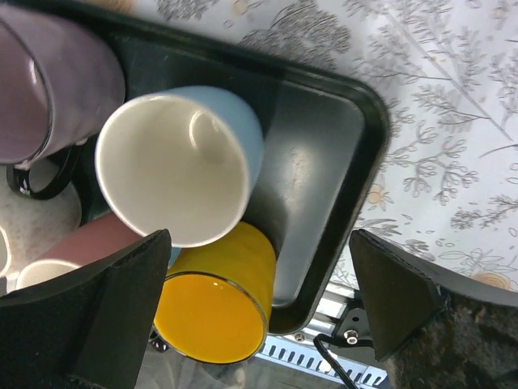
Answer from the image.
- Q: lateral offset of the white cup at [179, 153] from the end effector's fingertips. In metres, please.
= 0.06 left
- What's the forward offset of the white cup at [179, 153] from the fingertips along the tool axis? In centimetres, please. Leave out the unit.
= 9
